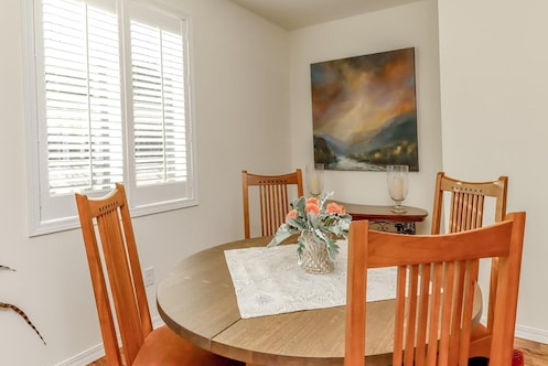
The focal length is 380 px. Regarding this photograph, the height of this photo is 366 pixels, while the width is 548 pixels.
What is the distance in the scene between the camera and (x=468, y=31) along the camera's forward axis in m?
2.49

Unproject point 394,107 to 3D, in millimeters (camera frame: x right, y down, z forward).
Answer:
(1092, -681, 3449)

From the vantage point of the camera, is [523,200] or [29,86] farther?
[523,200]

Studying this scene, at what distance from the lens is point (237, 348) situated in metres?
0.92

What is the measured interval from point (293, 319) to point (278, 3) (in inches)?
119

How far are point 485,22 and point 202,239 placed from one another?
2.49 meters

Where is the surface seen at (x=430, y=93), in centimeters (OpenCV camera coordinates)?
(137, -78, 331)

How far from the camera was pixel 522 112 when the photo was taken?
233cm

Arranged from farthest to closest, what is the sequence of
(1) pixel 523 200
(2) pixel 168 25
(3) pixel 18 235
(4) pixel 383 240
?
(2) pixel 168 25
(1) pixel 523 200
(3) pixel 18 235
(4) pixel 383 240

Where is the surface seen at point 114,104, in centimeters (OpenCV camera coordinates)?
(-99, -49, 239)

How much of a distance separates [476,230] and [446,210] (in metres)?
2.12

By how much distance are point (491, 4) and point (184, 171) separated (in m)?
2.34

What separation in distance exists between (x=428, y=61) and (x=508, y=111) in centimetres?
114

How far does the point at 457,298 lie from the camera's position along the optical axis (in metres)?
0.77

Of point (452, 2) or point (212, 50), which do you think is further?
point (212, 50)

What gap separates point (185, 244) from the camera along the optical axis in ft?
9.44

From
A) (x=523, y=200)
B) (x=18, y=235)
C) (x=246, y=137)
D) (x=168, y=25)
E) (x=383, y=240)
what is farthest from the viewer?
(x=246, y=137)

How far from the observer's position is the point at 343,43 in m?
3.77

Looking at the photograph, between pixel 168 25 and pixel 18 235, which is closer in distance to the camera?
pixel 18 235

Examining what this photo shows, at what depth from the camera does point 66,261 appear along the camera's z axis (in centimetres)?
215

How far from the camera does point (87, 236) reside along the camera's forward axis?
118cm

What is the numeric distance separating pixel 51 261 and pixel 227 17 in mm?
2363

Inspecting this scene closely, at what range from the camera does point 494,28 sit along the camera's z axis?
2.39 metres
